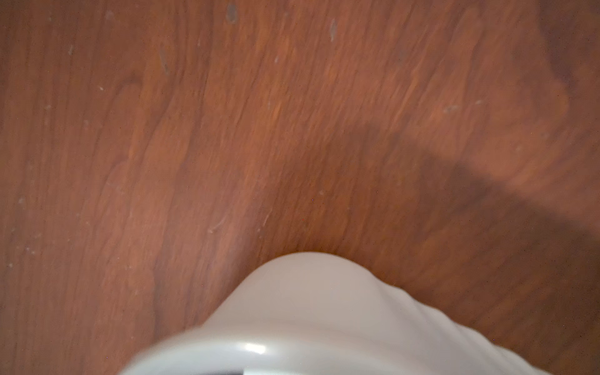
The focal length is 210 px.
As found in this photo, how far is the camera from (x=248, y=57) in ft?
0.30

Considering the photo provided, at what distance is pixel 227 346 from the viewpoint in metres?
0.07

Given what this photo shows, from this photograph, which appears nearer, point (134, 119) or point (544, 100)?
point (544, 100)

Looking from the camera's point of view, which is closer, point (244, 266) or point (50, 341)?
point (244, 266)

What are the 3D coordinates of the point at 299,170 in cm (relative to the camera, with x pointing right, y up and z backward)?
(0.2, 1.0, -9.4)

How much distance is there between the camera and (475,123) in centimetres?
8.1

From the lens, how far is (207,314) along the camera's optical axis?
0.358 ft

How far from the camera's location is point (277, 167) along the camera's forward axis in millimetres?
96

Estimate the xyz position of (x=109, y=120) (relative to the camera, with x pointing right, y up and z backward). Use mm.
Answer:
(-94, 36, -107)

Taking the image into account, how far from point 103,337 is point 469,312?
0.643 feet

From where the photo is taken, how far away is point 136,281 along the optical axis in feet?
0.38

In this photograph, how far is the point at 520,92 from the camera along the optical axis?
3.05 inches

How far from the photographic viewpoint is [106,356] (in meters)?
0.13

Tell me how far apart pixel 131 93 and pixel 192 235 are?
2.81 inches

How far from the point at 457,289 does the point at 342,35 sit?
4.32 inches

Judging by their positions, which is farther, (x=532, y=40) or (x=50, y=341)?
(x=50, y=341)

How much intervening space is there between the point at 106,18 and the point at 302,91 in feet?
0.33

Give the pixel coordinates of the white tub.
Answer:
(308, 308)
